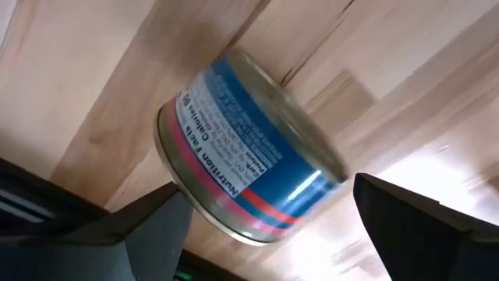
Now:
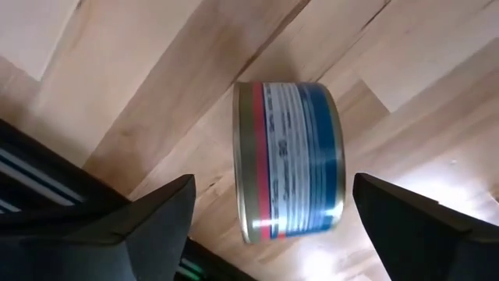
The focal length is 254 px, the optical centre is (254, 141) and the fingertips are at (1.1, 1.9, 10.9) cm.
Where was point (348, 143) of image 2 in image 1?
[335, 136]
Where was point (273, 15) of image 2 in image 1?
[242, 2]
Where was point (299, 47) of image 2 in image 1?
[275, 37]
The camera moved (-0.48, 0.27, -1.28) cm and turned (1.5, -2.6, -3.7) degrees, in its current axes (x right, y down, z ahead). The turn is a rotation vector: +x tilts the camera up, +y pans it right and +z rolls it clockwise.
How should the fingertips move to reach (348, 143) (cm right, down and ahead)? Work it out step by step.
Same point in image 1: (335, 136)
Lens distortion: small
Without the rotation = (335, 136) rotated by (-1.5, 2.6, 3.7) degrees = (348, 148)
Parallax in y = 148 - 143 = 5 px, too small to triangulate
Depth ≈ 18.1 cm
Right of the camera = (x - centre x) * depth / focal length = (348 - 254) * 18.1 / 254 = 6.7 cm
Down from the camera = (y - centre y) * depth / focal length = (143 - 141) * 18.1 / 254 = 0.1 cm
Offset = (right, down, depth) - fingertips = (6.7, 0.1, 18.1) - (1.1, 1.9, 10.9) = (5.6, -1.8, 7.2) cm
Would closing now pinch that exact spot? no
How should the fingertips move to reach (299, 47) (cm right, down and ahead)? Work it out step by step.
Same point in image 1: (275, 37)
Lens distortion: small
Without the rotation = (275, 37) rotated by (-1.5, 2.6, 3.7) degrees = (293, 46)
Parallax in x = 293 - 299 = -6 px, too small to triangulate
Depth ≈ 15.1 cm
Right of the camera = (x - centre x) * depth / focal length = (299 - 254) * 15.1 / 254 = 2.7 cm
Down from the camera = (y - centre y) * depth / focal length = (47 - 141) * 15.1 / 254 = -5.6 cm
Offset = (right, down, depth) - fingertips = (2.7, -5.6, 15.1) - (1.1, 1.9, 10.9) = (1.6, -7.5, 4.2) cm
Would closing now pinch that exact spot? no
